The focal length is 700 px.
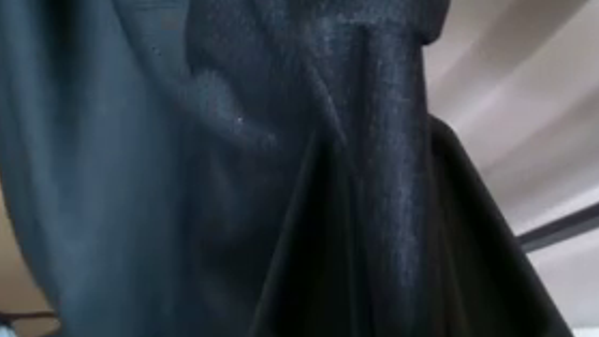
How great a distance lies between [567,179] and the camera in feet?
3.495

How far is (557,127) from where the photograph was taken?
39.24 inches

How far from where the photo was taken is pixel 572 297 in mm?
1249

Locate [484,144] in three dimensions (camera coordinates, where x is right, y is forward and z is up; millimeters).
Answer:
(316, 1173, 41)

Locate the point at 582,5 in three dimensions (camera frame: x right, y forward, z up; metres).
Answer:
(0.333, 0.796, 0.192)

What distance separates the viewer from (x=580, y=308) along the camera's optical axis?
1246mm

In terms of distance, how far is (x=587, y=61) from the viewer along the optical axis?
866 millimetres

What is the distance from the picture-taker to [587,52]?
0.853m

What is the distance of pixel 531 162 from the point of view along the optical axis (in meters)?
1.108

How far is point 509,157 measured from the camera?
1.137 meters

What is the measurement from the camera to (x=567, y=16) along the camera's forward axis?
0.827 meters
